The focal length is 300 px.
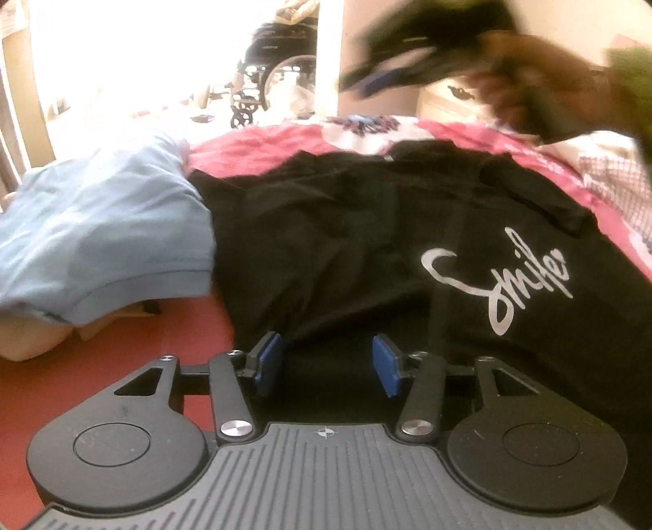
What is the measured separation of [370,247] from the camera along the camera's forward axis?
8.64 inches

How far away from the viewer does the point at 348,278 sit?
0.638 feet

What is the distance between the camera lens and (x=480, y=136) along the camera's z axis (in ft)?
1.65

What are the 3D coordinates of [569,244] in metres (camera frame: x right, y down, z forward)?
(0.273, -0.025, 0.271)

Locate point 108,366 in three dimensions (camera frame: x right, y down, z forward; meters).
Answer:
(-0.148, 0.067, 0.155)

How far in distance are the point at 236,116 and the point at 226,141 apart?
1413mm

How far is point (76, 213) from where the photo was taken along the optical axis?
14.0 cm

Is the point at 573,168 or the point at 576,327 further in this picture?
the point at 573,168

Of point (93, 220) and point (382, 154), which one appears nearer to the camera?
point (93, 220)

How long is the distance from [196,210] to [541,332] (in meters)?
0.26

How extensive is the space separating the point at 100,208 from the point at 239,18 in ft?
6.26

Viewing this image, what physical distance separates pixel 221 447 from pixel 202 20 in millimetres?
2350

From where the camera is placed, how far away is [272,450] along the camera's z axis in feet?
0.18

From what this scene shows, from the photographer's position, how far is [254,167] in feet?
1.08

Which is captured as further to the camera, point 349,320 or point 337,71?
point 337,71

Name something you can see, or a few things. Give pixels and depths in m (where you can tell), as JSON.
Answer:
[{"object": "checked cloth", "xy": [611, 179]}, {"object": "dresser", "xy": [452, 98], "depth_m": 1.015}, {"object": "light blue garment", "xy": [102, 237], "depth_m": 0.129}, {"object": "pink bedspread", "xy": [261, 143], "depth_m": 0.377}, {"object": "wheelchair", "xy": [277, 78], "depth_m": 1.376}, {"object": "black T-shirt", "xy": [367, 245], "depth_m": 0.221}]

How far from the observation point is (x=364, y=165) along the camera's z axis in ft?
1.09

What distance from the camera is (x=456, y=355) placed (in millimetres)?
174
